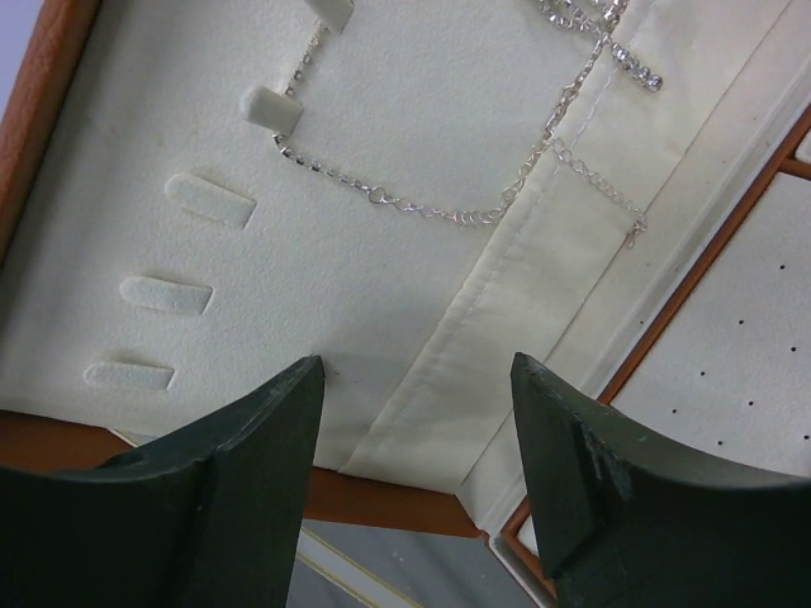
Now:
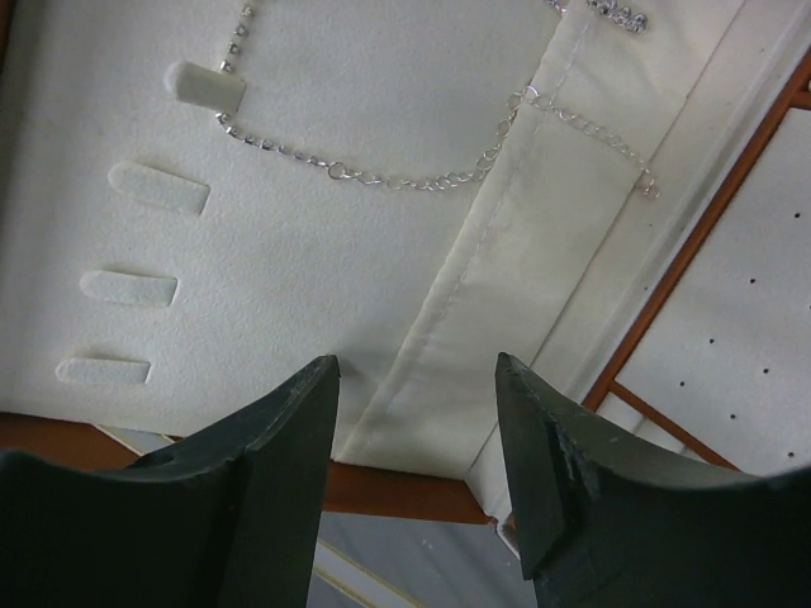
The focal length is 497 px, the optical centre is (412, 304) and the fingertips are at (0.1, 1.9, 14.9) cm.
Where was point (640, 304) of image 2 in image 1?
[637, 336]
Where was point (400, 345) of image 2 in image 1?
[412, 362]
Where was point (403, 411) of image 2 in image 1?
[408, 425]
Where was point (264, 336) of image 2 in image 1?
[287, 348]
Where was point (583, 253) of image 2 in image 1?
[583, 287]
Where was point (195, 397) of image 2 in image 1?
[214, 404]
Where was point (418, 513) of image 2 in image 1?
[413, 525]
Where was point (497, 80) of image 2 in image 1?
[526, 123]
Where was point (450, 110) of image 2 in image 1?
[483, 147]
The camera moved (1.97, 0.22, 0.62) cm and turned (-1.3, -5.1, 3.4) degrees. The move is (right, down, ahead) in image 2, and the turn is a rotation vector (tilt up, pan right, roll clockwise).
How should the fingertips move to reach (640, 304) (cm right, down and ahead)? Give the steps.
In image 1: (637, 336)
Lens distortion: small
Without the rotation = (637, 336) rotated by (1.3, 5.1, -3.4) degrees = (694, 311)
Disparity in x = 694 - 640 = 54 px
Pixels from centre = 694 - 412 = 282 px
Depth = (focal length * move right - pixels from centre * move ahead) / disparity = (497 * 1.97 - 282 * 0.62) / 54 = (979.09 - 174.84) / 54 = 804.25 / 54 = 14.9 cm
Right of the camera = (x - centre x) * depth / focal length = (640 - 412) * 14.9 / 497 = 6.8 cm
Down from the camera = (y - centre y) * depth / focal length = (304 - 304) * 14.9 / 497 = 0.0 cm
Offset = (right, down, depth) - fingertips = (6.8, 0.0, 14.9) - (0.1, 1.9, 14.9) = (6.7, -1.9, 0.0) cm
If I closed now, would that point be between the fingertips? no
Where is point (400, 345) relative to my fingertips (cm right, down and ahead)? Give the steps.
In image 1: (412, 362)
Lens distortion: small
Without the rotation = (412, 362) rotated by (1.3, 5.1, -3.4) degrees = (459, 349)
Disparity in x = 459 - 400 = 59 px
Pixels from centre = 459 - 412 = 47 px
Depth = (focal length * move right - pixels from centre * move ahead) / disparity = (497 * 1.97 - 47 * 0.62) / 59 = (979.09 - 29.14) / 59 = 949.95 / 59 = 16.1 cm
Right of the camera = (x - centre x) * depth / focal length = (400 - 412) * 16.1 / 497 = -0.4 cm
Down from the camera = (y - centre y) * depth / focal length = (345 - 304) * 16.1 / 497 = 1.3 cm
Offset = (right, down, depth) - fingertips = (-0.4, 1.3, 16.1) - (0.1, 1.9, 14.9) = (-0.5, -0.6, 1.2) cm
If I closed now, would that point be between the fingertips? maybe
